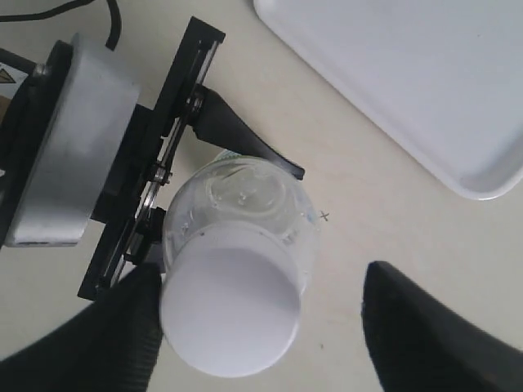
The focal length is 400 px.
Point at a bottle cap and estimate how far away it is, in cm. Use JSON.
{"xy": [230, 314], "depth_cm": 11.1}
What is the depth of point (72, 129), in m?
0.13
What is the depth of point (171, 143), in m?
0.21
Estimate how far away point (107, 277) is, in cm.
23.2
